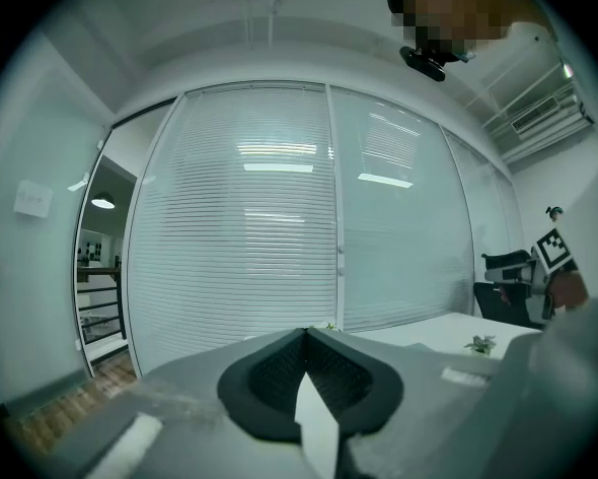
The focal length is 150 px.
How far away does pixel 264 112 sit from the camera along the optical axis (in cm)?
75.9

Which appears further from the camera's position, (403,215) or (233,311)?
(403,215)

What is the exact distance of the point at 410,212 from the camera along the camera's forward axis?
0.716m

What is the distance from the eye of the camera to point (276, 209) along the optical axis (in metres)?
0.656

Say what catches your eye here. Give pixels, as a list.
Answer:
- plant [482, 342]

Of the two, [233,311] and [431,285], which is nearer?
[233,311]

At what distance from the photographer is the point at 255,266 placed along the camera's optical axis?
0.605 meters

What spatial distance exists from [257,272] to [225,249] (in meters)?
0.171

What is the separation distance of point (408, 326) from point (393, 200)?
0.630 metres

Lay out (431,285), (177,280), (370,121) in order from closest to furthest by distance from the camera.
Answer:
(177,280), (431,285), (370,121)

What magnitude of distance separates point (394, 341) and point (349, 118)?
1.180 m

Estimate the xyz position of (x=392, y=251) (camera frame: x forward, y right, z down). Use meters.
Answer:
(0.671, 0.453, 0.052)

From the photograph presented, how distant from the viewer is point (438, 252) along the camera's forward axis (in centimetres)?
69.9

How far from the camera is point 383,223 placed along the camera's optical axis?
0.688 meters

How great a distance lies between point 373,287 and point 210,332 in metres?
0.748

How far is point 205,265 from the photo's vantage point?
0.585 meters

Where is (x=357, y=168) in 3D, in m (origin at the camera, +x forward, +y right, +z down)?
(0.724, 0.296, -0.364)

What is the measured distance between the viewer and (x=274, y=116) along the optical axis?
29.78 inches
